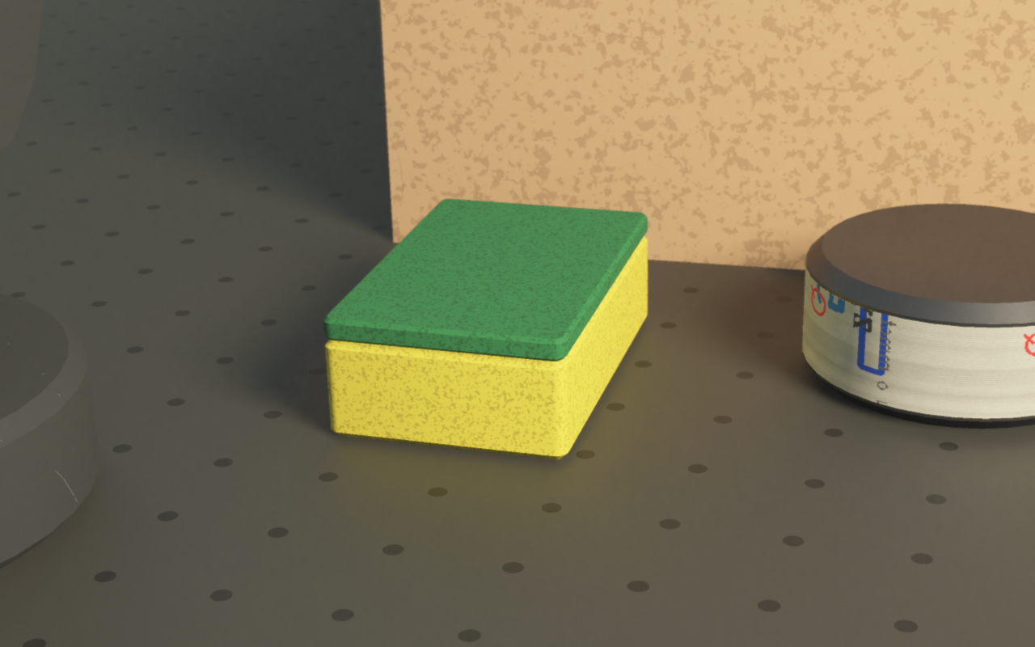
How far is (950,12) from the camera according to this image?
0.527 metres

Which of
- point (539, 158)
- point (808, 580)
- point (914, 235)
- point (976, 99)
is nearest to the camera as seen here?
point (808, 580)

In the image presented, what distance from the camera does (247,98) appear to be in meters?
0.774

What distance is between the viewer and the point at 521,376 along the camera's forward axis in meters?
0.443

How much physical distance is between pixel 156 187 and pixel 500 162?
0.152 m

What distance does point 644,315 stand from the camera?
52.9cm

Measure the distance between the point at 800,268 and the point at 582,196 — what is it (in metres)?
0.074

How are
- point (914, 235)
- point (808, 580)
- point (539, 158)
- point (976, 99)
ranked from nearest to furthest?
1. point (808, 580)
2. point (914, 235)
3. point (976, 99)
4. point (539, 158)

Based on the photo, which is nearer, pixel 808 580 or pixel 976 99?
pixel 808 580

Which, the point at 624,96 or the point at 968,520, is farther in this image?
the point at 624,96

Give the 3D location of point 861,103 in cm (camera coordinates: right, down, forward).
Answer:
(10.5, -6.7, 54.4)

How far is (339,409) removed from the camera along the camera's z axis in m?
0.461

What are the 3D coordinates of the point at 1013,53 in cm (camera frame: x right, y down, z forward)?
(14.6, -8.0, 52.7)

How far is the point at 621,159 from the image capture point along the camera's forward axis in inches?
22.45

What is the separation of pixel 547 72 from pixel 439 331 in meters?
0.148

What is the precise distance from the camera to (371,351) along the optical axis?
45.2 centimetres

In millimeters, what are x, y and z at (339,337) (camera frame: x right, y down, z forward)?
(-45, 4, 453)

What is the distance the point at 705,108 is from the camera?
0.557m

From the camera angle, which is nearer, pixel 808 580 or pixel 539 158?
pixel 808 580

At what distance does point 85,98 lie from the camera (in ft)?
2.558

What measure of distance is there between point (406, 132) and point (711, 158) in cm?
10.1

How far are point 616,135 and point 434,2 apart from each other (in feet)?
0.234

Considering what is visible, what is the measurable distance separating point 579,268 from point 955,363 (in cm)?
10.2
